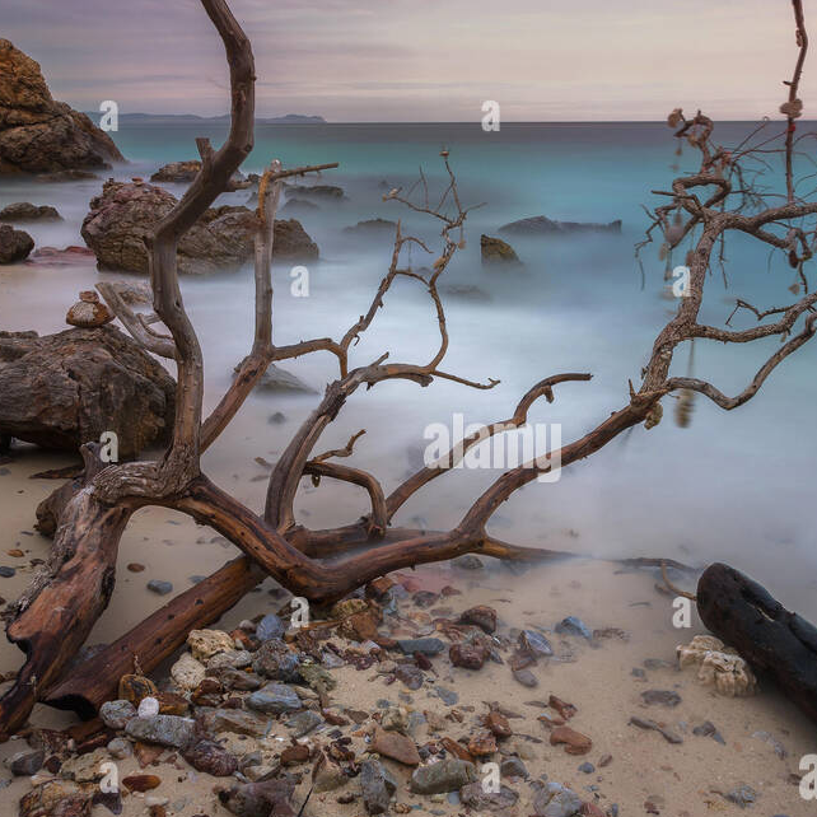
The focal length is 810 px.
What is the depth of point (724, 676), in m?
5.129
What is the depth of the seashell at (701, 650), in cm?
534.0
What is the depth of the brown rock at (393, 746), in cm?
402.7
